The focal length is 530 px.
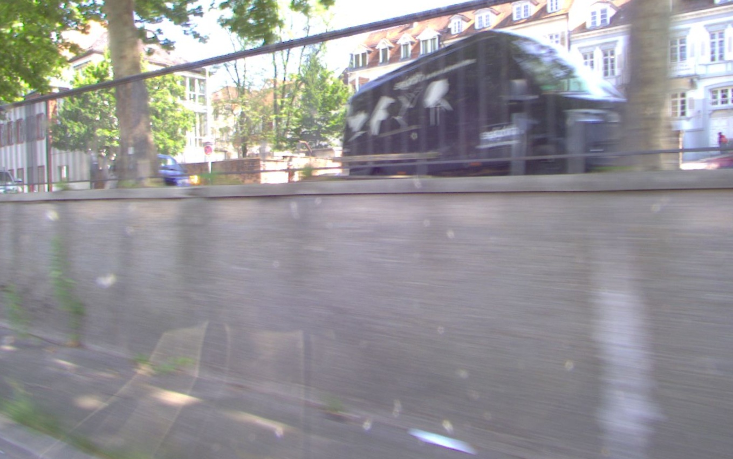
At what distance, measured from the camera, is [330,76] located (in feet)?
11.9

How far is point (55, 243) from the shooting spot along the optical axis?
16.8 feet

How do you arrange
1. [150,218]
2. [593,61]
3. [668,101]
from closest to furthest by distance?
[593,61] < [150,218] < [668,101]

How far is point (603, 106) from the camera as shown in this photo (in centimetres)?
630

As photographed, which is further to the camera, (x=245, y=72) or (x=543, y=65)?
(x=245, y=72)

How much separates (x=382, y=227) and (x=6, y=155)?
17.5 feet

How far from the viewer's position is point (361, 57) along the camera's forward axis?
3414 mm

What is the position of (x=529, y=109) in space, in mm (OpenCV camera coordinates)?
(2197, -1541, 7007)

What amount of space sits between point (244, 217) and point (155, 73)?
1.68m

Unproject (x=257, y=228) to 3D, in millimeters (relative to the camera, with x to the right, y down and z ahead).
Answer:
(-791, -9, 3853)

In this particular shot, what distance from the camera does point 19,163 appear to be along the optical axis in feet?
19.7

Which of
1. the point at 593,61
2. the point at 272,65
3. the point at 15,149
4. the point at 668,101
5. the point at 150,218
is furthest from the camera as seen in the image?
the point at 15,149

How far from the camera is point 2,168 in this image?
20.9ft

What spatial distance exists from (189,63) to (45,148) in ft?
8.09

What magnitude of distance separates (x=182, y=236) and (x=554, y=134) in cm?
463

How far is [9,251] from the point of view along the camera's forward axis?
5892 millimetres

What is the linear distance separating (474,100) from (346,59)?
1.00m

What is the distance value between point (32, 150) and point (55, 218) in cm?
109

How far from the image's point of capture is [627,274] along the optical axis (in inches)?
99.7

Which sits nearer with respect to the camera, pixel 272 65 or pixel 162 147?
pixel 272 65

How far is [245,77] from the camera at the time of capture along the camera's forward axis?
160 inches

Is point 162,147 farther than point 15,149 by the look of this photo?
No

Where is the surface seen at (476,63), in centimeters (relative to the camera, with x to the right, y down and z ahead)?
(63, -91, 298)
